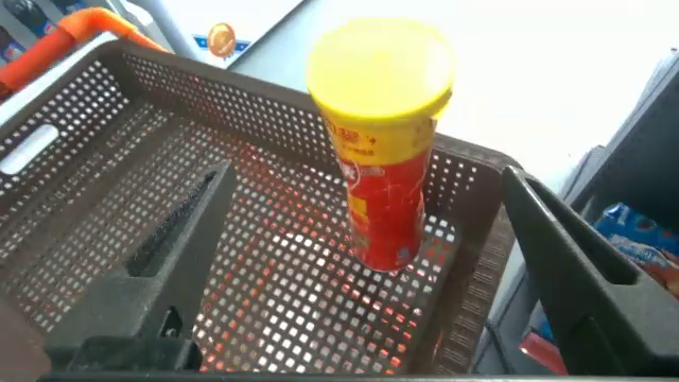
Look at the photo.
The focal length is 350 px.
closest between point (193, 69) and point (414, 273) ... Point (414, 273)
camera-to-point (332, 168) distance ... 0.395 metres
sensor-to-point (368, 246) distance ... 0.279 metres
dist point (193, 69) to point (414, 273) ... 0.347 metres
range point (412, 162) to point (368, 246) ... 0.112 metres
point (377, 188) / point (364, 213) distance ... 0.038 metres
